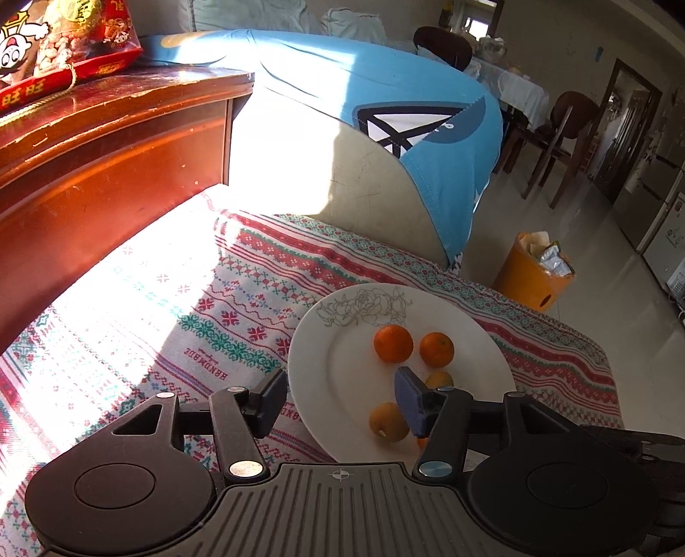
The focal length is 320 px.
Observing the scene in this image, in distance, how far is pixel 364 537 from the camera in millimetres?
40

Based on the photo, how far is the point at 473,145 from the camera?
29.0 cm

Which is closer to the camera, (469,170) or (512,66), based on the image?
(469,170)

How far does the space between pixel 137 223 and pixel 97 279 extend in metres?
0.078

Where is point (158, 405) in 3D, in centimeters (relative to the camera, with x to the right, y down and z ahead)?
(-5.6, 3.8, 8.1)

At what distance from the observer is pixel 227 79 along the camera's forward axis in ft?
0.968

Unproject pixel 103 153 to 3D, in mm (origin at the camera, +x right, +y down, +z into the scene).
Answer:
(-208, -113, 211)

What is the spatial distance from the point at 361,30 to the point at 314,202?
89.2cm

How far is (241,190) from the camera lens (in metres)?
0.412

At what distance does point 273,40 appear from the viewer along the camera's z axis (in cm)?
30.3

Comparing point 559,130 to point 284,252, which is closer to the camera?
point 284,252

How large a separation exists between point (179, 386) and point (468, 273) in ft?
3.192

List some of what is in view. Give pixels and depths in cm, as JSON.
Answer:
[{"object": "blue cushion", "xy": [385, 84], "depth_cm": 28.8}, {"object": "red-brown wooden cabinet", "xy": [103, 162], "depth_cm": 21.6}, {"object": "orange bin", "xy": [532, 275], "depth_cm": 67.5}, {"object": "brown fruit", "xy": [388, 421], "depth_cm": 20.0}]

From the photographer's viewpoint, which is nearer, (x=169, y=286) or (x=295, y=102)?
(x=169, y=286)

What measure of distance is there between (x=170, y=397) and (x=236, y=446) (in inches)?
1.35

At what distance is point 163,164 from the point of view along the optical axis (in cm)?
29.1

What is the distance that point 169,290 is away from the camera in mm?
264

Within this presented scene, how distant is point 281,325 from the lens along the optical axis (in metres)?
0.269
